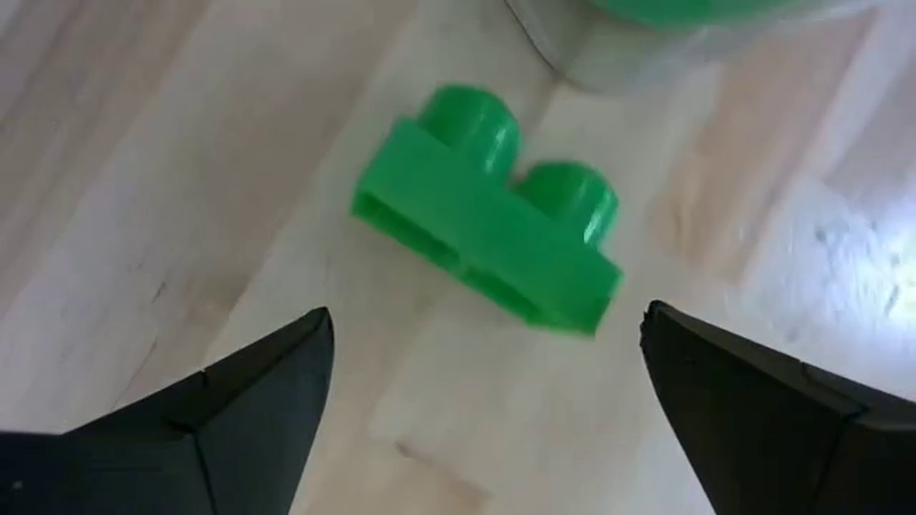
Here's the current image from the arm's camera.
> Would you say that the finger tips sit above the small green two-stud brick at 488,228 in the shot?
No.
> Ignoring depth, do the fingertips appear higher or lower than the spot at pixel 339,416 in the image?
In the image, the fingertips appear higher than the spot at pixel 339,416.
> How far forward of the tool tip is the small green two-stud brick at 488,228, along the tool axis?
Close to 7 millimeters.
